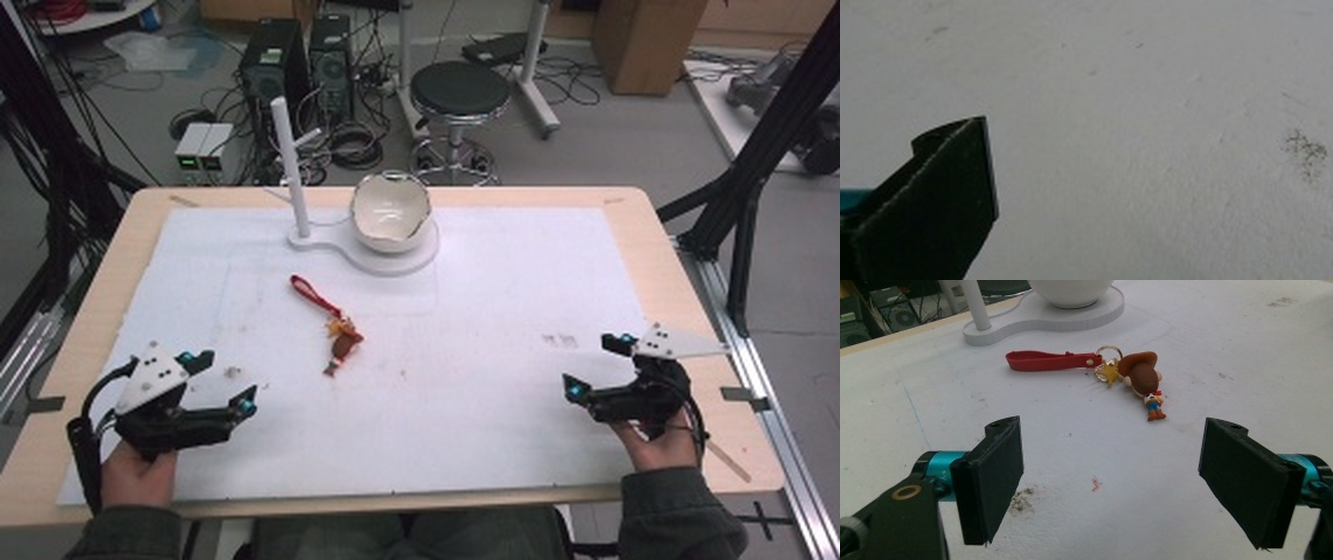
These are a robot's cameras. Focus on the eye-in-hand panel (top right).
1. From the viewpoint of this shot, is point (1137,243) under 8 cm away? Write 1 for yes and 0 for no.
0
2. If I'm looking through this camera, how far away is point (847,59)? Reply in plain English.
I'd estimate 28.4 cm.
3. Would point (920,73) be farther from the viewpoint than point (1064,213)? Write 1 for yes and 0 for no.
1
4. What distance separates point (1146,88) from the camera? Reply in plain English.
Around 22.5 cm.
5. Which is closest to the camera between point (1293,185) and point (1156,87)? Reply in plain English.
Going with point (1293,185).
